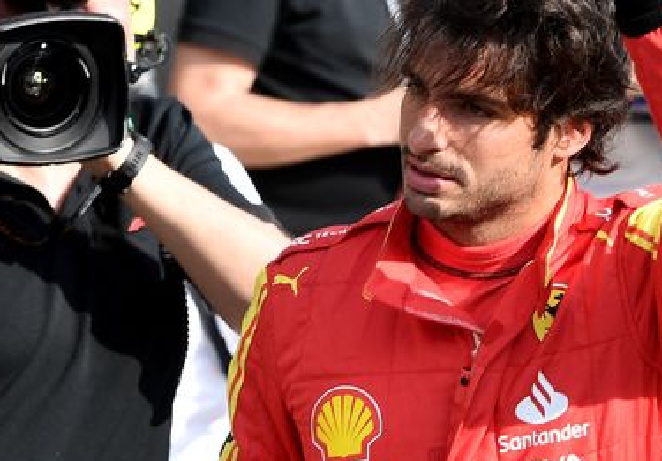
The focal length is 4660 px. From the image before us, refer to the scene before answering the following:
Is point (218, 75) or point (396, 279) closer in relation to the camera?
point (396, 279)

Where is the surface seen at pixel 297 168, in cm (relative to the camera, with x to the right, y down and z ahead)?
(-6, -12, 882)

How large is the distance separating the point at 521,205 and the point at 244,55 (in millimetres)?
3840

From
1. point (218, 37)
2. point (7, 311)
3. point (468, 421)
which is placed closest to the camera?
point (468, 421)

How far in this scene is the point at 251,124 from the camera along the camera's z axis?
8611mm

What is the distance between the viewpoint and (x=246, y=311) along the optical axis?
5.53 meters

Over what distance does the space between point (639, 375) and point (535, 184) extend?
0.77ft

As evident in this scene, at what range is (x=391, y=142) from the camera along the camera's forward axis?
8665mm

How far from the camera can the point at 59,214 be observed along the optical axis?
5707mm

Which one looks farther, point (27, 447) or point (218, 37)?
point (218, 37)

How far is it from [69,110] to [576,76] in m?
0.78

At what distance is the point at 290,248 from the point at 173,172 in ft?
2.22

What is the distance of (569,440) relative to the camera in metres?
4.76

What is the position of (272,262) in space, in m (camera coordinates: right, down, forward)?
(-0.06, 0.03, 5.12)

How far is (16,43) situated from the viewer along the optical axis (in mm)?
5288

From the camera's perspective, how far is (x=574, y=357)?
4797 millimetres

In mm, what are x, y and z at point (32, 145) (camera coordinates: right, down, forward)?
(-341, -97, 5329)

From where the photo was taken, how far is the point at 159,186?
5670 millimetres

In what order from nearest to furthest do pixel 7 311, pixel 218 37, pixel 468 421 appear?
1. pixel 468 421
2. pixel 7 311
3. pixel 218 37

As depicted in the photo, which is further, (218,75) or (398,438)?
(218,75)

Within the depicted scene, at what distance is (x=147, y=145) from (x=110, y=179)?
0.07 m

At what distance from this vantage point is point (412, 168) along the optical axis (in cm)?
482

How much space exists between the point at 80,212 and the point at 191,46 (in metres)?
3.02
